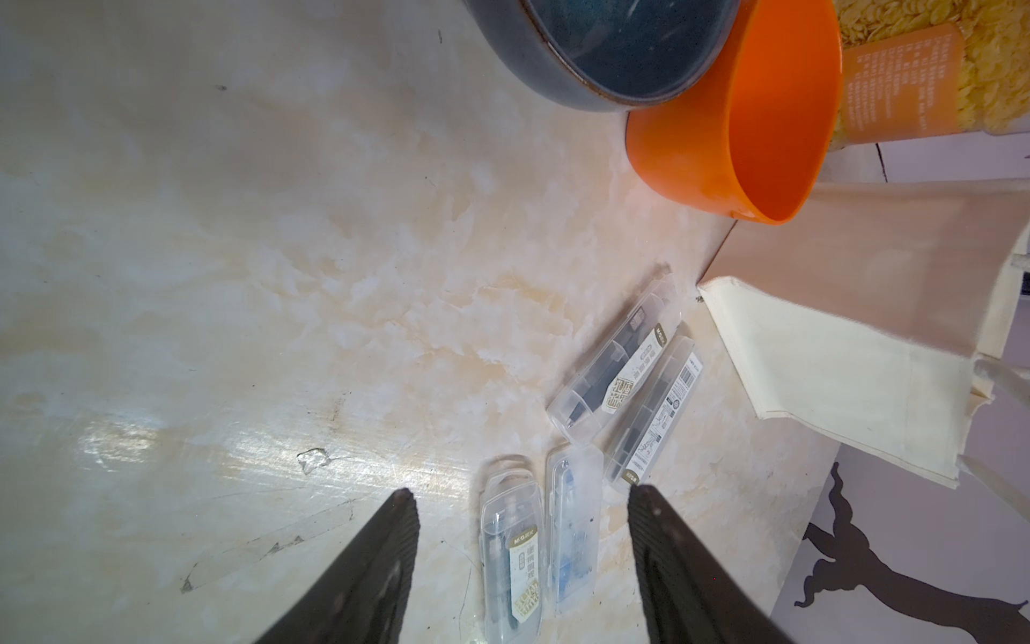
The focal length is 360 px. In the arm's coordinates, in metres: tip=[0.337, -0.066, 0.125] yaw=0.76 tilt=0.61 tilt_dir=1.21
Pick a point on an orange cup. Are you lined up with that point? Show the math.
Orange cup: at (727, 148)
Going straight down, the gripper lands at: (405, 371)
Offset right in the picture ≈ 0.136 m
Offset up in the picture ≈ 0.102 m
Picture right, in the arm's axes = (cos(yaw), sin(yaw)) = (cos(0.76), sin(0.76)) = (0.725, 0.689)
Picture up, in the arm's axes = (-sin(yaw), cos(yaw)) = (-0.689, 0.725)
Move = offset right × picture right + offset up × picture up = 0.136 × (0.725, 0.689) + 0.102 × (-0.689, 0.725) = (0.028, 0.168) m
Target = tip + move = (0.337, -0.066) + (0.028, 0.168) = (0.365, 0.102) m
Distance to move = √(0.028² + 0.168²) = 0.170 m
Lined up (within 0.02 m)? 0.170 ≥ 0.02, so no
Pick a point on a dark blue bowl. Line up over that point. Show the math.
Dark blue bowl: at (559, 50)
Going straight down, the gripper lands at: (405, 371)
Offset right in the picture ≈ 0.042 m
Offset up in the picture ≈ 0.124 m
Picture right, in the arm's axes = (cos(yaw), sin(yaw)) = (cos(0.76), sin(0.76)) = (0.725, 0.689)
Picture up, in the arm's axes = (-sin(yaw), cos(yaw)) = (-0.689, 0.725)
Move = offset right × picture right + offset up × picture up = 0.042 × (0.725, 0.689) + 0.124 × (-0.689, 0.725) = (-0.055, 0.119) m
Target = tip + move = (0.337, -0.066) + (-0.055, 0.119) = (0.282, 0.053) m
Distance to move = √((-0.055)² + 0.119²) = 0.131 m
Lined up before the move (within 0.02 m)? 0.131 ≥ 0.02, so no
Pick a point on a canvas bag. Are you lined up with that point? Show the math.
Canvas bag: at (863, 300)
Going straight down, the gripper lands at: (405, 371)
Offset right in the picture ≈ 0.261 m
Offset up in the picture ≈ 0.025 m
Picture right, in the arm's axes = (cos(yaw), sin(yaw)) = (cos(0.76), sin(0.76)) = (0.725, 0.689)
Picture up, in the arm's axes = (-sin(yaw), cos(yaw)) = (-0.689, 0.725)
Move = offset right × picture right + offset up × picture up = 0.261 × (0.725, 0.689) + 0.025 × (-0.689, 0.725) = (0.172, 0.198) m
Target = tip + move = (0.337, -0.066) + (0.172, 0.198) = (0.509, 0.132) m
Distance to move = √(0.172² + 0.198²) = 0.262 m
Lined up (within 0.02 m)? 0.262 ≥ 0.02, so no
